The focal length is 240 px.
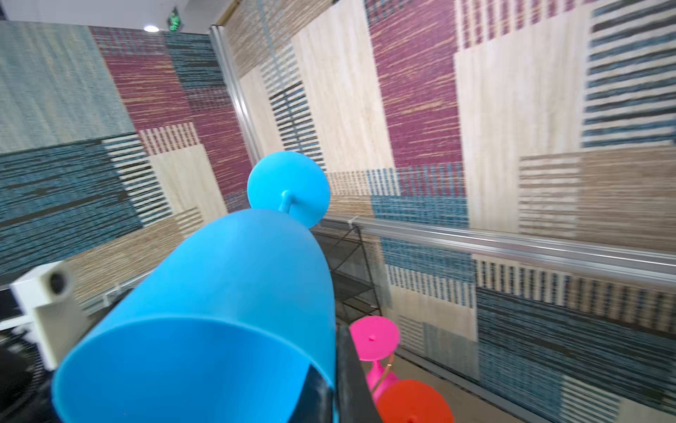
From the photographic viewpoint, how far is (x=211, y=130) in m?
0.73

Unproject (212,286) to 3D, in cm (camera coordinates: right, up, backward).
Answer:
(-3.6, -2.1, -7.0)

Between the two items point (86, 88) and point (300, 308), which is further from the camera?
point (86, 88)

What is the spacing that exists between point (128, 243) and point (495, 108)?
2.716ft

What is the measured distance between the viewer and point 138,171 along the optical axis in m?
0.61

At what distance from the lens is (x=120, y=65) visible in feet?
1.88

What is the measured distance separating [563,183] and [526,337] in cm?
30.3

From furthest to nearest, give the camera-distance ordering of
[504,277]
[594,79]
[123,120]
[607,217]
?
[123,120] → [504,277] → [607,217] → [594,79]

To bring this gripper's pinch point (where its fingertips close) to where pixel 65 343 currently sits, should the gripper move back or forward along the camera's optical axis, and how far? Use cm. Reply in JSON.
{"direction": "forward", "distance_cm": 13.8}

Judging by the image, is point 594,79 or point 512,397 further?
point 512,397

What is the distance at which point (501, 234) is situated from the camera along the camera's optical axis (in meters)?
0.39

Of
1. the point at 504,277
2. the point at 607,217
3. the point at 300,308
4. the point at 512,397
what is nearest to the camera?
the point at 300,308

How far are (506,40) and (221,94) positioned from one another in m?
0.73

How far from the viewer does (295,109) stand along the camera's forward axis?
0.62 meters

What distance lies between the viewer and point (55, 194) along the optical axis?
1.669 feet

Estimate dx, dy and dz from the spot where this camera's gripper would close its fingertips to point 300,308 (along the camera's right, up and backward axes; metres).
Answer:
(-0.010, 0.021, 0.019)

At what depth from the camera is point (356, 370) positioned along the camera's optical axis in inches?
2.82

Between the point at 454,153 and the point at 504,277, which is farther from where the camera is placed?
the point at 504,277

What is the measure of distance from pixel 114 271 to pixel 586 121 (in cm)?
93.6

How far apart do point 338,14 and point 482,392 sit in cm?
81.6

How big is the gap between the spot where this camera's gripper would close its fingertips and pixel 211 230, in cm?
6.6

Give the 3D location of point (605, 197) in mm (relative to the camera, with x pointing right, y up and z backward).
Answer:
(361, 14, -316)

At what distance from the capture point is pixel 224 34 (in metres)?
0.71

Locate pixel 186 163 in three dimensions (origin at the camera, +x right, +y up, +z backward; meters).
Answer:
(-0.424, 0.122, -0.684)

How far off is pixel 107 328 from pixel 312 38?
1.873 feet

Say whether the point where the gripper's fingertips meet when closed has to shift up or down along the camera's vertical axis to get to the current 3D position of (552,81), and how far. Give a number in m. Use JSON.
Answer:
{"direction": "up", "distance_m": 0.202}

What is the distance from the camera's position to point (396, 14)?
0.38m
